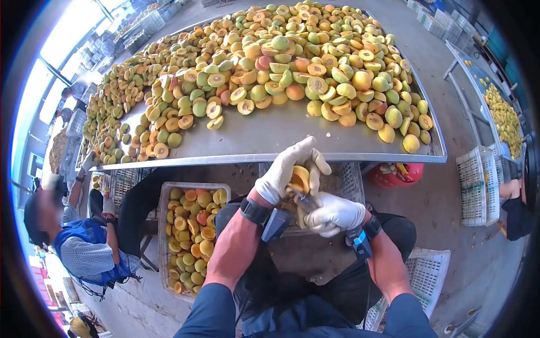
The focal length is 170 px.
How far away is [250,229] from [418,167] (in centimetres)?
65.3

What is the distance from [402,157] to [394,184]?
321 millimetres

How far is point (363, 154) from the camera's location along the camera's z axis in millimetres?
397

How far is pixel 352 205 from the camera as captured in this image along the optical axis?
11.74 inches

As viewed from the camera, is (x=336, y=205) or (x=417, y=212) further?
(x=417, y=212)

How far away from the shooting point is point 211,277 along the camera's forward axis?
27.2 centimetres

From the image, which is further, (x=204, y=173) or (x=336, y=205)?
(x=204, y=173)

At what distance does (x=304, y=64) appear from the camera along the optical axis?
1.485ft

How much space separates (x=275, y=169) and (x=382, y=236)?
10.12 inches

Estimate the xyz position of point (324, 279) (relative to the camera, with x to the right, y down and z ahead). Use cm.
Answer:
(24.2, 51.6, 71.7)

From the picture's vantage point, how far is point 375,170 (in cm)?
69.3

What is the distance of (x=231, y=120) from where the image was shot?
55.6 centimetres

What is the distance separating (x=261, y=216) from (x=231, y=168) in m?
0.643

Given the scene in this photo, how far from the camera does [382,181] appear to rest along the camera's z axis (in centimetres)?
68.4

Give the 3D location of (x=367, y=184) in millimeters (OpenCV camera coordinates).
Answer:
(451, 47, 760)

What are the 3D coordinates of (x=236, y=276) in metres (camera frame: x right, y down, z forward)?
(-0.080, 0.208, 0.301)

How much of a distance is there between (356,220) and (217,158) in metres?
0.381

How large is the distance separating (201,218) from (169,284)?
1.301 feet

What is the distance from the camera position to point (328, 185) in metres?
0.801

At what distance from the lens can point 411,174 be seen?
20.77 inches
